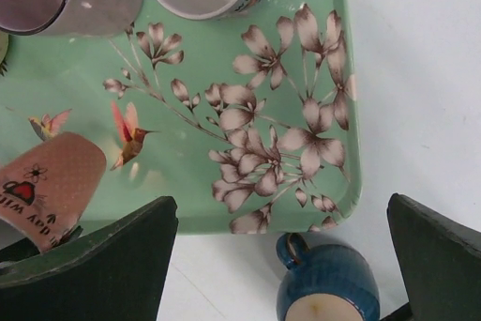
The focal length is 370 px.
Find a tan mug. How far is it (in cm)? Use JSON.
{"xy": [35, 197], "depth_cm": 24.5}
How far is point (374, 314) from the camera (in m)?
0.284
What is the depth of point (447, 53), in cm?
26.6
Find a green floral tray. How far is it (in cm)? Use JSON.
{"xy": [246, 99], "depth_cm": 30.5}
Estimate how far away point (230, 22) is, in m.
0.290
